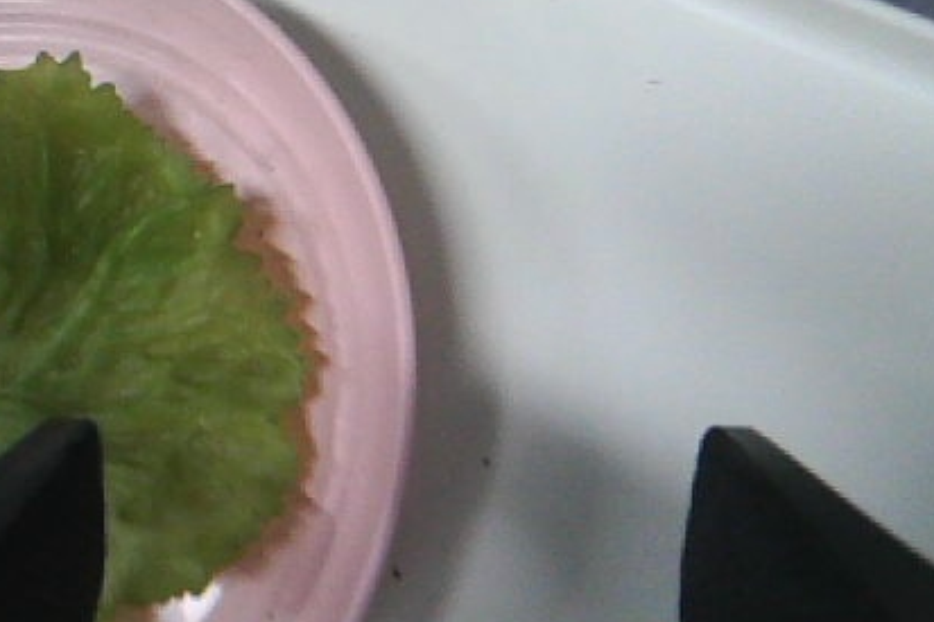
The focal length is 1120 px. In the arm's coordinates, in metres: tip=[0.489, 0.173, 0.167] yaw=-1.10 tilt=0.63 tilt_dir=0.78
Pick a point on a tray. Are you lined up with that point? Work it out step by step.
Tray: pixel (704, 188)
Going straight down, the gripper lands at: (498, 500)
Error right in the image ~ 0.041 m
Error up in the image ~ 0.061 m
Image right, in the arm's axes = (cos(yaw), sin(yaw)) = (cos(-1.10), sin(-1.10)) = (0.454, -0.891)
Image up, in the arm's axes = (-sin(yaw), cos(yaw)) = (0.891, 0.454)
Move = error right * image right + error up * image up = 0.041 * (0.454, -0.891) + 0.061 * (0.891, 0.454) = (0.073, -0.009) m
New position = tip + move = (0.489, 0.173) + (0.073, -0.009) = (0.562, 0.164) m
Distance to move = sqrt(0.073**2 + (-0.009)**2) = 0.074 m
Lined up (within 0.02 m)? 0.074 >= 0.02, so no
